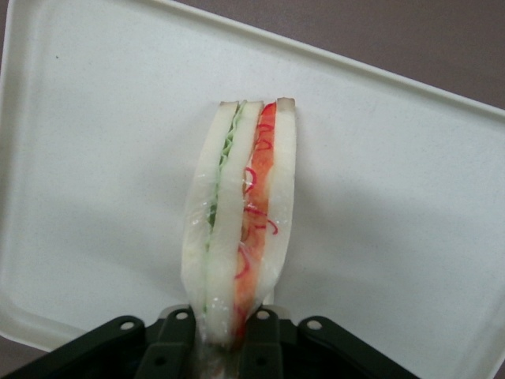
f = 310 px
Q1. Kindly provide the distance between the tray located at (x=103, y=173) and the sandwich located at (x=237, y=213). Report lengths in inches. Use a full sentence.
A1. Measured in 3D, the distance from the tray located at (x=103, y=173) to the sandwich located at (x=237, y=213) is 5.0 in.

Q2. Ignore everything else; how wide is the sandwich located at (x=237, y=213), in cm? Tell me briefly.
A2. The sandwich located at (x=237, y=213) is roughly 4.9 cm across.

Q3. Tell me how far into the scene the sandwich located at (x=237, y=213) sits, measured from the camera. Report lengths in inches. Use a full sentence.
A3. The camera sees the sandwich located at (x=237, y=213) at a depth of 5.4 in.

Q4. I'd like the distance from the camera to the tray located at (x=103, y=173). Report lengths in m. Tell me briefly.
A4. The tray located at (x=103, y=173) sits 0.214 m from the camera.

